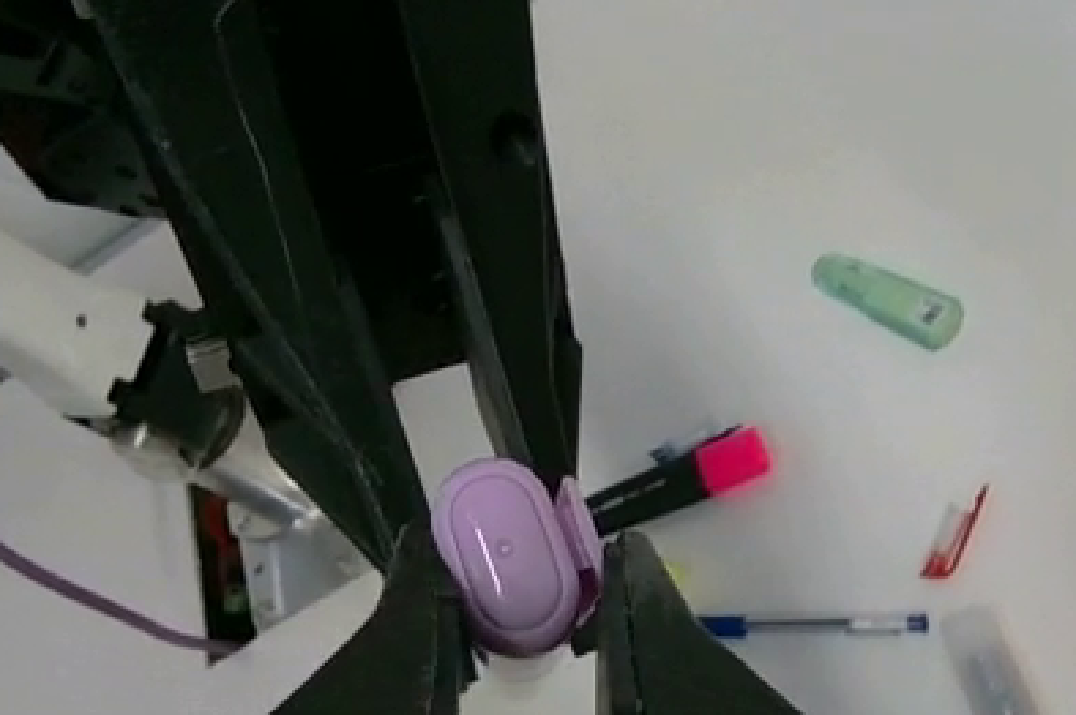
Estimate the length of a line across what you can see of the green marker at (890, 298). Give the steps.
Real size: about 8.3 cm
Edges: (818, 262), (957, 331)
Size in the image = sqrt((957 - 818)^2 + (331 - 262)^2) = 155 px
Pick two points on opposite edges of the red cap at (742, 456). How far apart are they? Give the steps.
Real size: about 3.7 cm
Edges: (699, 475), (767, 446)
Size in the image = sqrt((767 - 699)^2 + (475 - 446)^2) = 74 px
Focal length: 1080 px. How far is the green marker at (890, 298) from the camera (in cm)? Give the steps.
Depth = focal length * real size / size in the image = 1080 * 8.3 / 155 = 57.8 cm
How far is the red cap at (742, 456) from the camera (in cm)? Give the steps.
Depth = focal length * real size / size in the image = 1080 * 3.7 / 74 = 54.0 cm
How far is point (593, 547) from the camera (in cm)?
13.1
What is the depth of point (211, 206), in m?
0.16
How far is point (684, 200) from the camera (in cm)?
65.0
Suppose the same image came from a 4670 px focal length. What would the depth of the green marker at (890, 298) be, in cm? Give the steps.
Depth = focal length * real size / size in the image = 4670 * 8.3 / 155 = 250.1 cm
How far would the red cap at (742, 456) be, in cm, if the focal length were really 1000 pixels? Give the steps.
Depth = focal length * real size / size in the image = 1000 * 3.7 / 74 = 50.0 cm
